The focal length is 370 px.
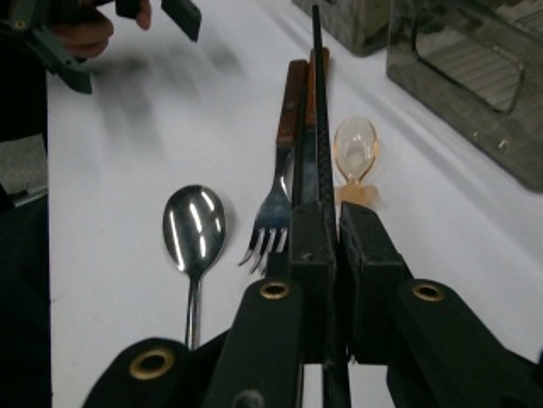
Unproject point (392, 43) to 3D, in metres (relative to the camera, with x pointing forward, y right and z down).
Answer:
(0.257, 0.086, -0.114)

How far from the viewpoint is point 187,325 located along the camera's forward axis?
0.181 m

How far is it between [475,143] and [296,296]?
0.200m

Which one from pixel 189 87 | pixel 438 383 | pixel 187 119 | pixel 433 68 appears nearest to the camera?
pixel 438 383

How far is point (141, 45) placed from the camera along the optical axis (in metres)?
0.388

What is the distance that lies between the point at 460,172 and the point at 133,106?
26.0 cm

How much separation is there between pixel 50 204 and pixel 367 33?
0.267 metres

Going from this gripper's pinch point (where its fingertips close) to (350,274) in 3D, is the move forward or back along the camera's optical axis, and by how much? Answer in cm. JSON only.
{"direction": "back", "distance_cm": 3.3}

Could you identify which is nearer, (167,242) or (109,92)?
(167,242)

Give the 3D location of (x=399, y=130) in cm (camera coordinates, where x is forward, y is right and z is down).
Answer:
(24.2, 8.6, -4.9)

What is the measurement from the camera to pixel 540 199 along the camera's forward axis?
0.189m

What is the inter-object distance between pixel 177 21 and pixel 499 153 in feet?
0.837

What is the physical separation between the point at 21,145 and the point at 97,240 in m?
1.442

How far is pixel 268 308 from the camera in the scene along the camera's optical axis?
6.4 centimetres

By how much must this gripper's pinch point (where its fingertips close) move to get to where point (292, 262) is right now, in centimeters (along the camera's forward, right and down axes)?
(-3.9, -1.1, 0.5)

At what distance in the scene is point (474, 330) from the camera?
56 millimetres

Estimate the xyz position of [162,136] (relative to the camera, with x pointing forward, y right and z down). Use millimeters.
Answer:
(284, -82, -51)

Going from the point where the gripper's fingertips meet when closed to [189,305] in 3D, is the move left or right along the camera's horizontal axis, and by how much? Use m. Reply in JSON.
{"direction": "left", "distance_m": 0.057}

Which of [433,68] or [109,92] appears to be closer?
[433,68]

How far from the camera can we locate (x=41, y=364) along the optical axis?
0.891 feet

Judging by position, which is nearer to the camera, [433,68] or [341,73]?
[433,68]

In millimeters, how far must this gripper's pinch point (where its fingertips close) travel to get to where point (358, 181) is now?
108

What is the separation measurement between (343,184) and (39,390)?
252 mm

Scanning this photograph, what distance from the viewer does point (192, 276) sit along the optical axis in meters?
0.197

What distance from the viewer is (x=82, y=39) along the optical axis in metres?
0.306

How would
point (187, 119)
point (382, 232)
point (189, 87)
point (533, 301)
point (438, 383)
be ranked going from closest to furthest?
point (438, 383), point (382, 232), point (533, 301), point (187, 119), point (189, 87)

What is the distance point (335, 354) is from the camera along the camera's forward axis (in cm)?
7.9
